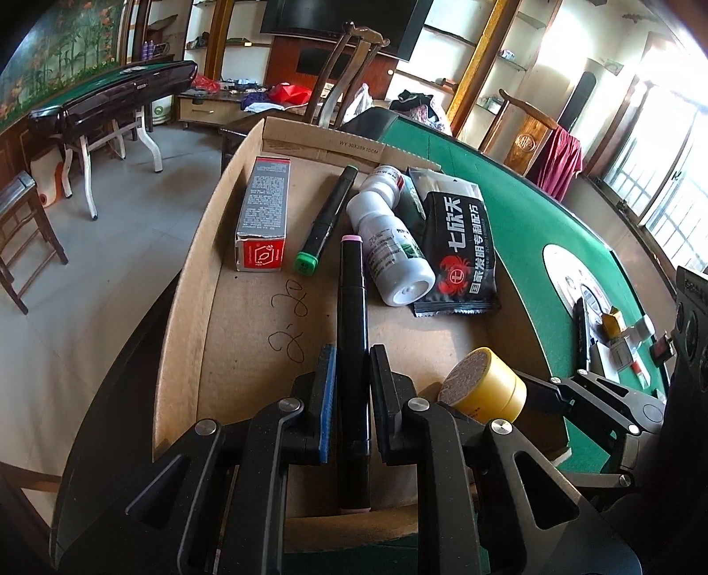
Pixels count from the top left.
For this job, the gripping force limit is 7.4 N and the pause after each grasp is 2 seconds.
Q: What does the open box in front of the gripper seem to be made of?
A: Cardboard
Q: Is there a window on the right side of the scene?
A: Yes, there is a bright window on the right.
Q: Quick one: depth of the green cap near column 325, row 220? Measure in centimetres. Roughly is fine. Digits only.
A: 17
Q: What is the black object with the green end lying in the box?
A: A marker pen
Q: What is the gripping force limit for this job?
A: 7.4 N
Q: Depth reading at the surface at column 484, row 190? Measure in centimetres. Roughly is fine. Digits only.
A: 40
